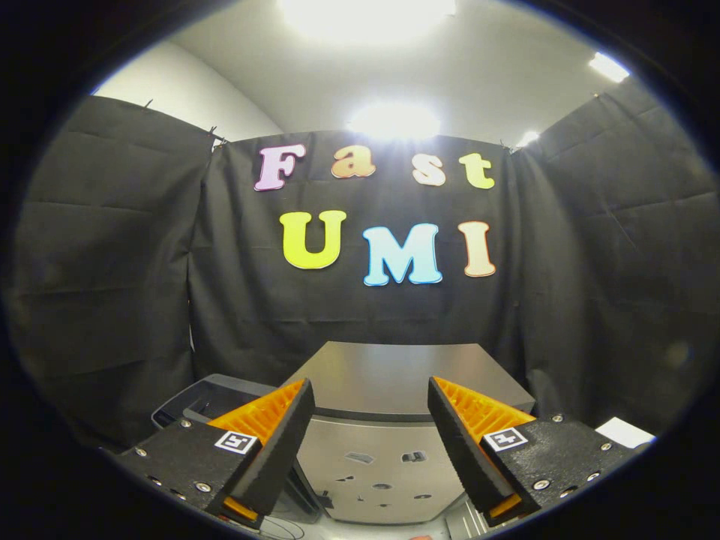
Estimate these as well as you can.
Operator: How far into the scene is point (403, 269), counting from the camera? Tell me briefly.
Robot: From the viewpoint of this photo, point (403, 269) is 621 millimeters away.
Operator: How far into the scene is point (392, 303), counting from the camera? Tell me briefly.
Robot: From the viewpoint of this photo, point (392, 303) is 619 millimeters away.
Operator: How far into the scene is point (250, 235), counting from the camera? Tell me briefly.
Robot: From the viewpoint of this photo, point (250, 235) is 613 millimeters away.
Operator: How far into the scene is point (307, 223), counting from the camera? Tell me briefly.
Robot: From the viewpoint of this photo, point (307, 223) is 623 millimeters away.
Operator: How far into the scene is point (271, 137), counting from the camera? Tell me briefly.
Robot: From the viewpoint of this photo, point (271, 137) is 623 millimeters away.
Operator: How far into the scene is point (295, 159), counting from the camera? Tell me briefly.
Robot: From the viewpoint of this photo, point (295, 159) is 626 millimeters away.
